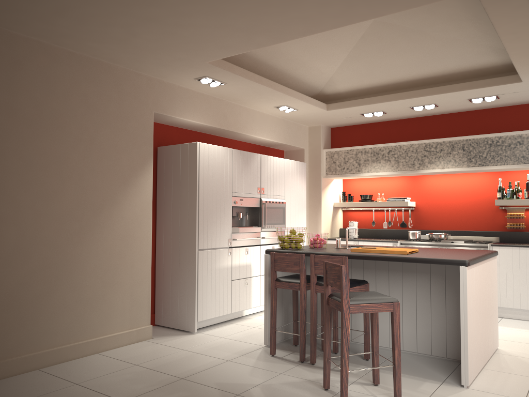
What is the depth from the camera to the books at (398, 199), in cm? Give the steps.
Edges: (387, 199), (410, 199)
Actual size across the line of sight ≈ 40.1 cm
Apparent size = 410 − 387 = 23 px
Focal length ≈ 460 px
Depth = focal length × actual size / apparent size = 460 × 40.1 / 23 = 802.0 cm
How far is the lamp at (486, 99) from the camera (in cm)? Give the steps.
Edges: (470, 101), (499, 98)
Actual size across the line of sight ≈ 39.8 cm
Apparent size = √((499 − 470)² + (101 − 98)²) = 29 px
Depth = focal length × actual size / apparent size = 460 × 39.8 / 29 = 631.3 cm
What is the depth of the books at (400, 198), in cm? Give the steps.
Edges: (387, 199), (411, 198)
Actual size across the line of sight ≈ 41.0 cm
Apparent size = √((411 − 387)² + (199 − 198)²) = 24 px
Depth = focal length × actual size / apparent size = 460 × 41.0 / 24 = 785.8 cm
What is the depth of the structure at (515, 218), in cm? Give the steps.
Edges: (515, 207), (515, 229)
Actual size across the line of sight ≈ 33.2 cm
Apparent size = 229 − 207 = 22 px
Depth = focal length × actual size / apparent size = 460 × 33.2 / 22 = 694.2 cm
